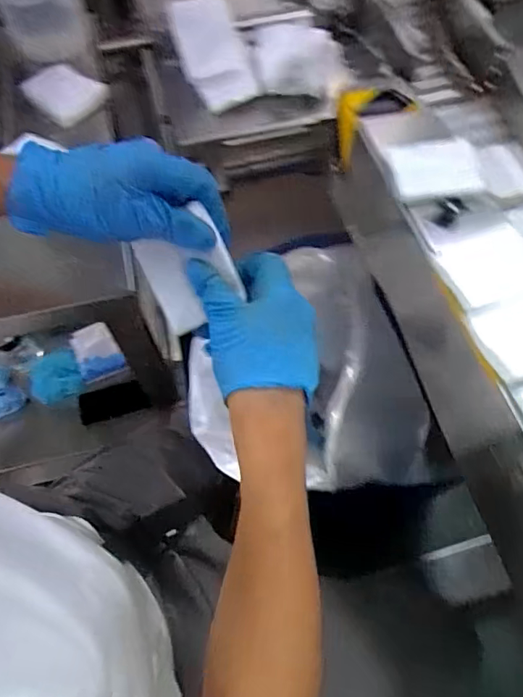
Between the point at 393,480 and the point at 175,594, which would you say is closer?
the point at 175,594

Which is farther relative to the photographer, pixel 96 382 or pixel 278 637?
pixel 96 382

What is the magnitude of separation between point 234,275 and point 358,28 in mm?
481

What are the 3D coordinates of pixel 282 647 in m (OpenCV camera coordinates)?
(0.015, 0.206, 0.348)

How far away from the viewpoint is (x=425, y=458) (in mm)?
861

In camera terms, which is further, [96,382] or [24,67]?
[96,382]

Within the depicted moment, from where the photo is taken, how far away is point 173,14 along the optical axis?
0.558m

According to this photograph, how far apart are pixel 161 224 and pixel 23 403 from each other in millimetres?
746

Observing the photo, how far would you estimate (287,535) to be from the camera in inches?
13.60

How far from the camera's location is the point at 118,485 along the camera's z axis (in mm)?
658

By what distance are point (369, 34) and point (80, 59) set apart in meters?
0.374

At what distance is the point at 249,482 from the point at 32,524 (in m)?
0.171

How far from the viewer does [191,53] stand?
23.28 inches

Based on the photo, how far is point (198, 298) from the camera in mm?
401

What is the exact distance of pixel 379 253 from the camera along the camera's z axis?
31.57 inches

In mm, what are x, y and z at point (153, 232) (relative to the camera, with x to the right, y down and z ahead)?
(-83, -89, 387)

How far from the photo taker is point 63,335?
3.157ft

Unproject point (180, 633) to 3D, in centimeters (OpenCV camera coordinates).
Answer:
(-9.1, 32.0, 56.6)

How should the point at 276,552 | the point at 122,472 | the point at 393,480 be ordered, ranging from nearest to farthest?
the point at 276,552
the point at 122,472
the point at 393,480

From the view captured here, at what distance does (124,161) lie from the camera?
0.365 m

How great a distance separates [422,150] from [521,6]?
48.1cm

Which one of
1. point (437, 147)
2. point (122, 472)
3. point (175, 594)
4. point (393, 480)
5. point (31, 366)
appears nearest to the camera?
point (437, 147)

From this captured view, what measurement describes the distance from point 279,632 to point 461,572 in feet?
2.848
